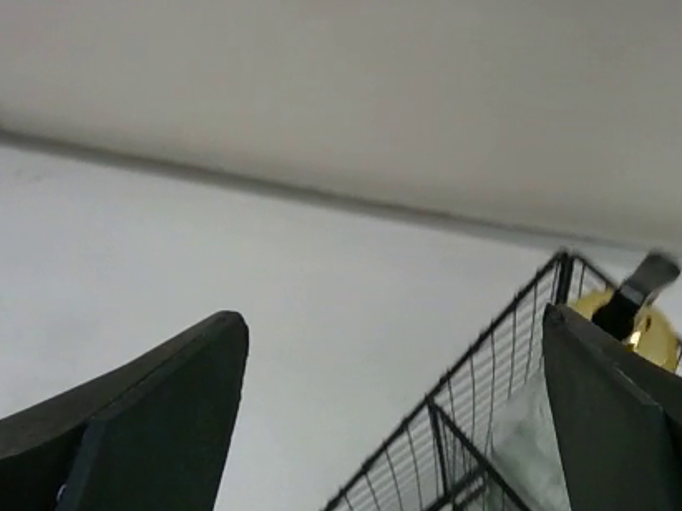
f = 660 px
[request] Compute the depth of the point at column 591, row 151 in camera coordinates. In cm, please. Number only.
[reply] 50.1
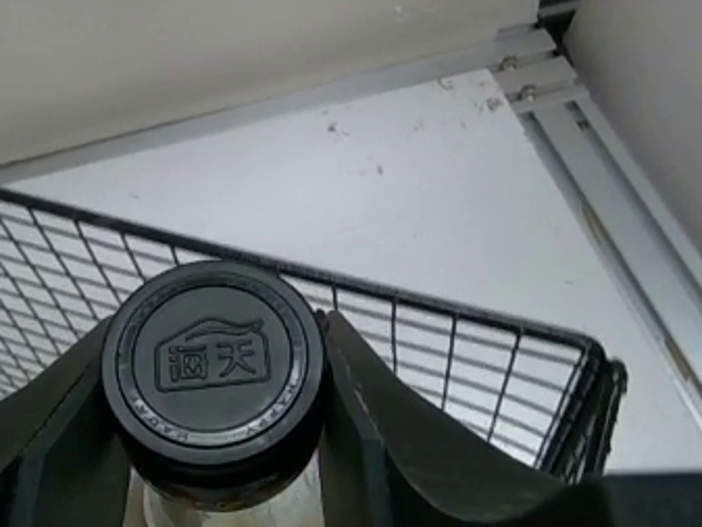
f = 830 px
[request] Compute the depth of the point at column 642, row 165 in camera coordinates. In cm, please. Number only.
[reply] 54.7
